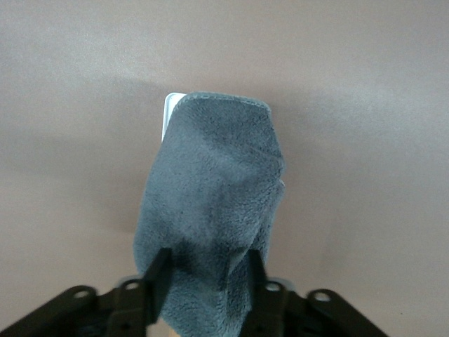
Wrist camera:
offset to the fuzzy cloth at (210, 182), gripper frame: 0.1 cm right, then 5.6 cm up, then 0.5 cm back
